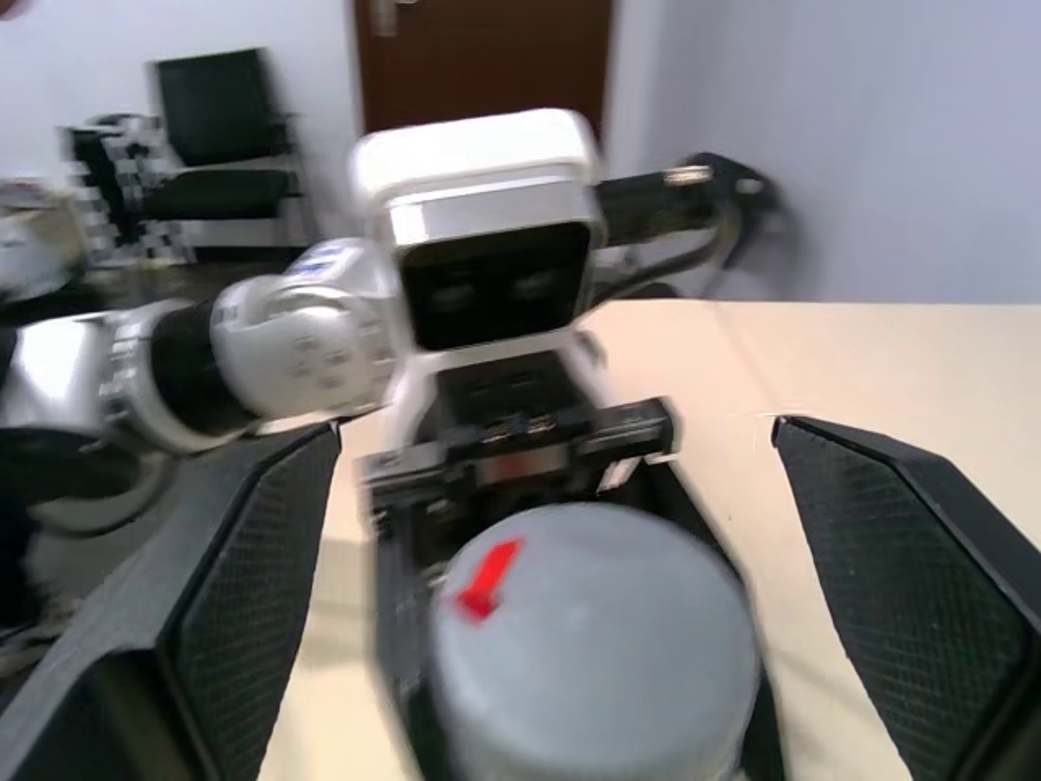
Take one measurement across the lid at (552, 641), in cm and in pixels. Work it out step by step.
Actual size ≈ 4.4 cm
Edge pixels: (430, 641), (757, 641)
Apparent size = 757 − 430 = 327 px
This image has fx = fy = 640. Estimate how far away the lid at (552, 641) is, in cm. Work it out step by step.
Depth = focal length × actual size ÷ apparent size = 640 × 4.4 ÷ 327 = 8.6 cm
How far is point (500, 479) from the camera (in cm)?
13.2
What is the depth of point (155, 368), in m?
0.242
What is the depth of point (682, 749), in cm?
7.4
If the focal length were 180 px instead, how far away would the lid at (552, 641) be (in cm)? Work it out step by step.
Depth = focal length × actual size ÷ apparent size = 180 × 4.4 ÷ 327 = 2.4 cm
